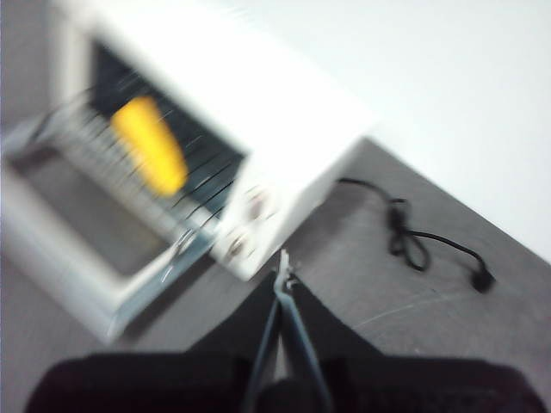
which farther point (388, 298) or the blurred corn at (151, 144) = point (388, 298)
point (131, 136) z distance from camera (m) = 0.464
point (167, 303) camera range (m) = 0.466
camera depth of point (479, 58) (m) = 0.694
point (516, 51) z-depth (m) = 0.657
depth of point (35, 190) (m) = 0.480
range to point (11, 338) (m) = 0.385
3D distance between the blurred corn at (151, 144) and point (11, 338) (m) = 0.246
